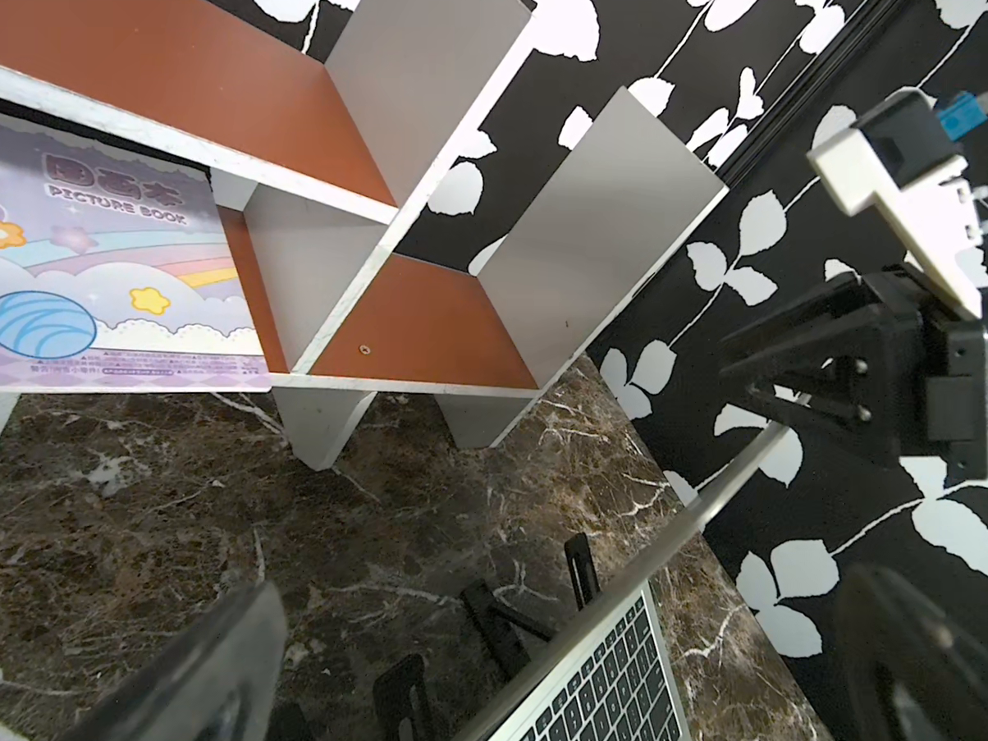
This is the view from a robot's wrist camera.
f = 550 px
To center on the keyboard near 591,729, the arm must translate right.
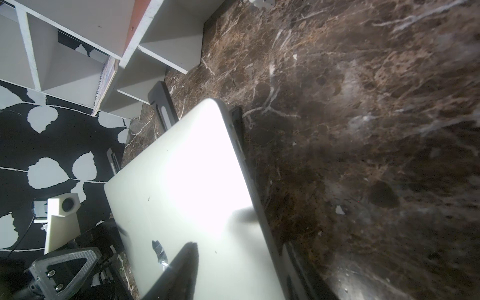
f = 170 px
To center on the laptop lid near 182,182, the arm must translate left.
